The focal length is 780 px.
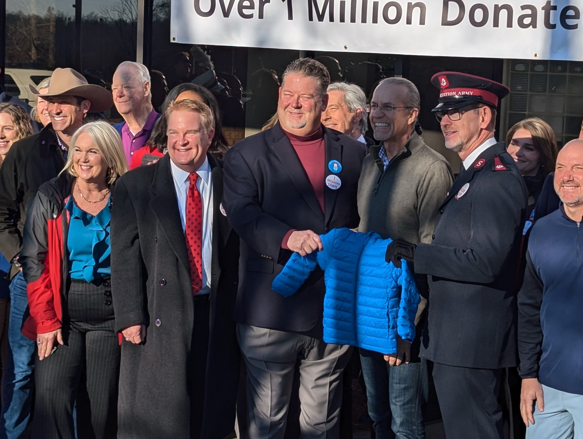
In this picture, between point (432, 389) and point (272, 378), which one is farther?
point (432, 389)

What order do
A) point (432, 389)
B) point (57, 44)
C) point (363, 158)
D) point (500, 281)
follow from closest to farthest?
1. point (500, 281)
2. point (363, 158)
3. point (432, 389)
4. point (57, 44)

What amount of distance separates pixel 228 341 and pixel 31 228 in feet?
3.78

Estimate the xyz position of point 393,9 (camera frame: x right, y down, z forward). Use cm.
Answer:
(66, -136, 502)

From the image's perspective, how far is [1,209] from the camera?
4392 millimetres

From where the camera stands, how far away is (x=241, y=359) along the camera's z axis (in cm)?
401

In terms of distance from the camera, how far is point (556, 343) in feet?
10.7

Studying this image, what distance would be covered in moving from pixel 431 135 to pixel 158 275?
3334mm

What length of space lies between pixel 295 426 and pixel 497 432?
1106 millimetres

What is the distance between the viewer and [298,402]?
3999mm

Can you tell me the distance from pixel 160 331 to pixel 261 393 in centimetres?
58

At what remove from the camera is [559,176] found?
329cm

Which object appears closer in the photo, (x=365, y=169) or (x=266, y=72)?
(x=365, y=169)

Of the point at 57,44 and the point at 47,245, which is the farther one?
the point at 57,44

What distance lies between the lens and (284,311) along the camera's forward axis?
373 centimetres

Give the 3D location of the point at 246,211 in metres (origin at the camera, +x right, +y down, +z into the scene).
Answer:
(-0.22, -0.04, 3.71)

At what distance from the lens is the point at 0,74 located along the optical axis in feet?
20.3

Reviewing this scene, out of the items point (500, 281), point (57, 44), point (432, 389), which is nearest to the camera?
point (500, 281)

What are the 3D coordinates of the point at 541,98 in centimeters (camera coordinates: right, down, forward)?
(207, -100, 646)

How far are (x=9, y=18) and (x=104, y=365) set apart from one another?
3568mm

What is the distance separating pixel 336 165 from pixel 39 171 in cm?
172

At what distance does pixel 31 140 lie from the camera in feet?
14.8

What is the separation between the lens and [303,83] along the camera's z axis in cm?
379
